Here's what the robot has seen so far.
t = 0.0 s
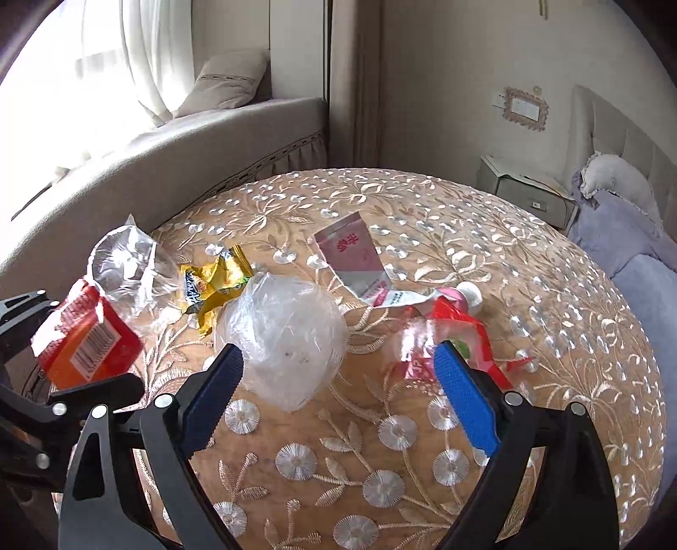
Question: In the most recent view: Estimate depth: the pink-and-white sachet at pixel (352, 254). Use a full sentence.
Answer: The z-distance from the camera to the pink-and-white sachet at pixel (352, 254) is 210 mm.

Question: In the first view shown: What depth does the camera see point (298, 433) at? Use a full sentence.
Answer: As far as I can tell, point (298, 433) is 139 mm from the camera.

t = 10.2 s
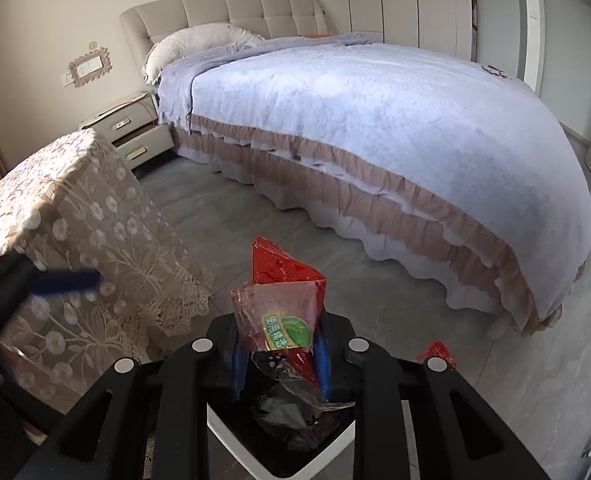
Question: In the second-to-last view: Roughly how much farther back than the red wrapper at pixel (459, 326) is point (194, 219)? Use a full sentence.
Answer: The additional distance from the camera to point (194, 219), beyond the red wrapper at pixel (459, 326), is 195 mm.

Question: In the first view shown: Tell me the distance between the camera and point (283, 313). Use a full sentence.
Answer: Point (283, 313) has a depth from the camera of 149 mm.

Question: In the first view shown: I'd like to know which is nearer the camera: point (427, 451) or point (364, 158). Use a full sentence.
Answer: Between point (427, 451) and point (364, 158), the one closer to the camera is point (427, 451).

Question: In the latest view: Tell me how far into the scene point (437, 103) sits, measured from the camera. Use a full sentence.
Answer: The range from the camera to point (437, 103) is 393 mm.

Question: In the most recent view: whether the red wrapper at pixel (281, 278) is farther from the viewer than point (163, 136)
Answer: No

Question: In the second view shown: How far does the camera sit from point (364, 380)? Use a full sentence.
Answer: In camera coordinates, point (364, 380) has a depth of 63 mm.

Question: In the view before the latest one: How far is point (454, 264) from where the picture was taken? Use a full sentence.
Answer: The range from the camera to point (454, 264) is 263 mm.

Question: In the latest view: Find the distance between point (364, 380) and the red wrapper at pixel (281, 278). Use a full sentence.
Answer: The distance of point (364, 380) from the red wrapper at pixel (281, 278) is about 51 mm.

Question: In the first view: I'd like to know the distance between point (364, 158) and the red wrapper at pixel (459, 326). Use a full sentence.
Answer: The Euclidean distance from point (364, 158) to the red wrapper at pixel (459, 326) measures 1016 mm.

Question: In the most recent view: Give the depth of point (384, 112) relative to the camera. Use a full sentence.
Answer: Looking through the camera, point (384, 112) is about 452 mm away.

